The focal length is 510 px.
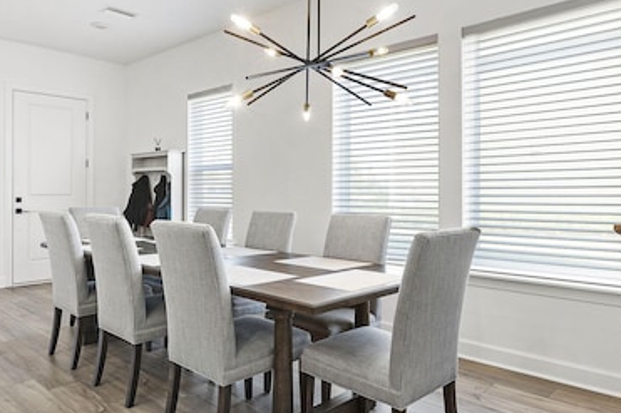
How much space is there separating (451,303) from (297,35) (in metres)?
3.13

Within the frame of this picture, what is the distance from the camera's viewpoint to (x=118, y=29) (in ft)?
16.9

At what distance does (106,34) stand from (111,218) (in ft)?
11.6

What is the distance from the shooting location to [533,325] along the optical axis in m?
3.13

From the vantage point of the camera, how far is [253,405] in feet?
8.73

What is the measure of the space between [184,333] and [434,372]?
1065 mm

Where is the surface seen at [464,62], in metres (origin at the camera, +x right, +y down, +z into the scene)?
(1.02, -0.96, 3.42)

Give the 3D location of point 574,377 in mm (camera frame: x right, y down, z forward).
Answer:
(1498, 969, 2951)

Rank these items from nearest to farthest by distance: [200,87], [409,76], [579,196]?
[579,196] → [409,76] → [200,87]

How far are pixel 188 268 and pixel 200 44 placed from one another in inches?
156

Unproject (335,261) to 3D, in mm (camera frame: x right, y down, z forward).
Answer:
(145, 326, 3021)

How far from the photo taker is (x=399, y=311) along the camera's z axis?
71.4 inches

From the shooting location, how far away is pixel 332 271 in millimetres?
2651

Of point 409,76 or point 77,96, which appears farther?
point 77,96

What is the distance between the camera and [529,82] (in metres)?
3.19

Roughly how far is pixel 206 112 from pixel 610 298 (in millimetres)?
4143

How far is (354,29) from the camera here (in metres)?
3.98

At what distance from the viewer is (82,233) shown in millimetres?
4137

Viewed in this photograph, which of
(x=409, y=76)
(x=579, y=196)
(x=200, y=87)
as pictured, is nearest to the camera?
(x=579, y=196)

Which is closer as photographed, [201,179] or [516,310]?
[516,310]

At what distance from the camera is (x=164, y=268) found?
226 cm

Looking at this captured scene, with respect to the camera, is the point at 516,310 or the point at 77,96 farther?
the point at 77,96

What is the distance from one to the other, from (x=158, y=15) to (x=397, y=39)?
239cm
